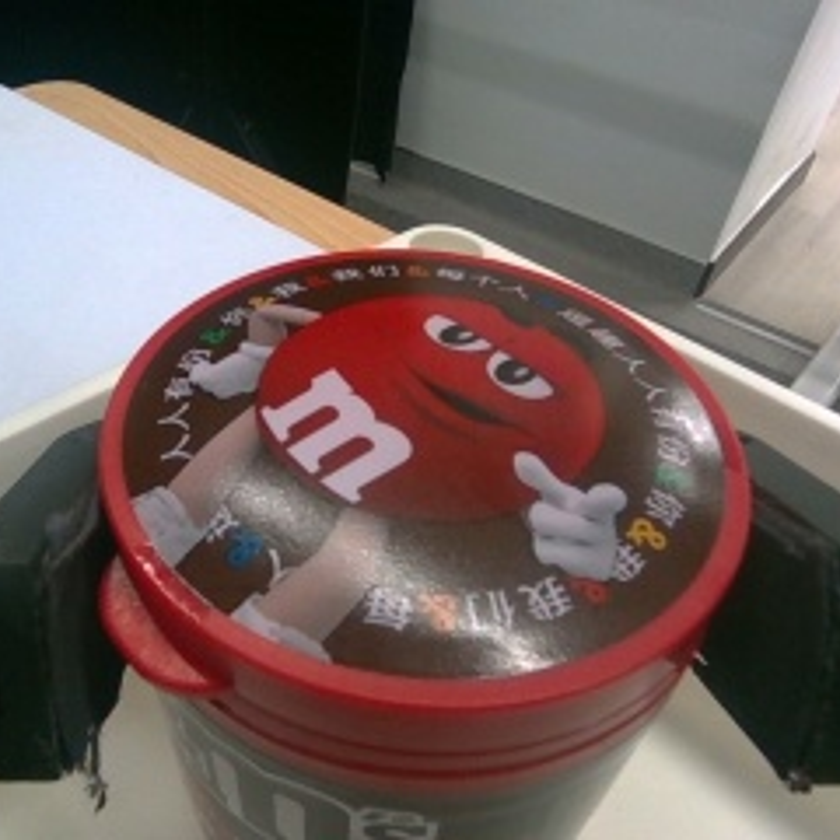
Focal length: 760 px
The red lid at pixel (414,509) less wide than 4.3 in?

Yes.

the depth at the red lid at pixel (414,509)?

58 mm.

